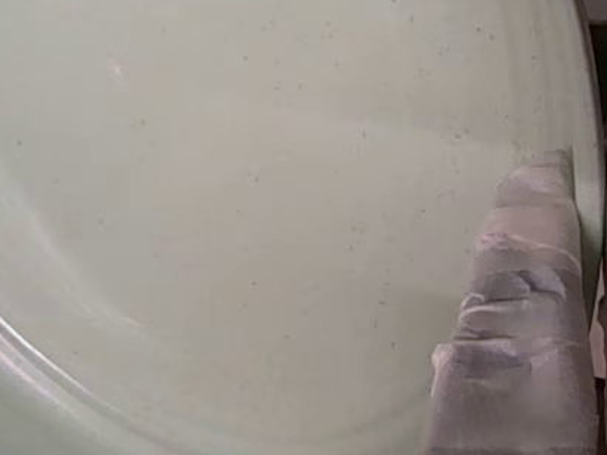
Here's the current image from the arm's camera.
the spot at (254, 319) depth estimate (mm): 212
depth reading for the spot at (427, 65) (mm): 152
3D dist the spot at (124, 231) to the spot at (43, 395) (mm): 47
